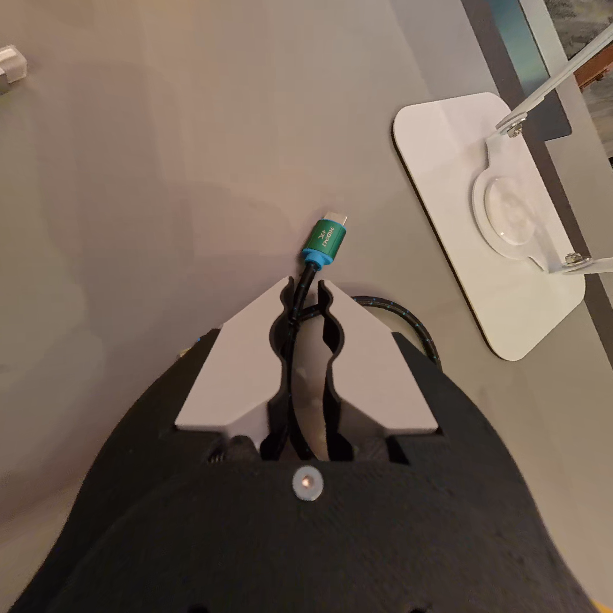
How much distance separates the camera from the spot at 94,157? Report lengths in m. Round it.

~0.13 m

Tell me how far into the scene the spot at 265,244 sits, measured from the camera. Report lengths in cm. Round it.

~15 cm

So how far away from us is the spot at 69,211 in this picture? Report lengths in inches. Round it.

~5 in

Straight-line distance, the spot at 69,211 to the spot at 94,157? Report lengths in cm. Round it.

~3 cm

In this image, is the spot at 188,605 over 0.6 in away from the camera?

yes

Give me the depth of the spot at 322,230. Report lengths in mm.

~155 mm

